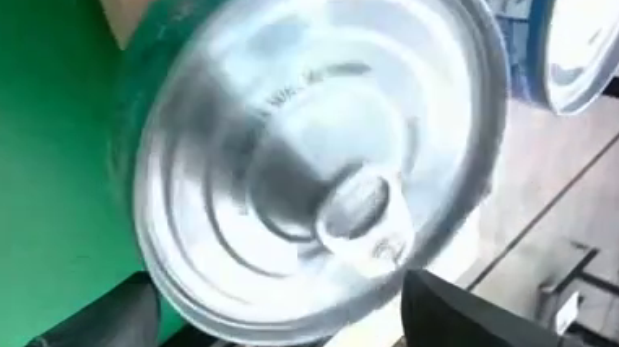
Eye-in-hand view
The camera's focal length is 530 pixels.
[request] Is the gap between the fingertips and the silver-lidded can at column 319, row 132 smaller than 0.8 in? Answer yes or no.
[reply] no
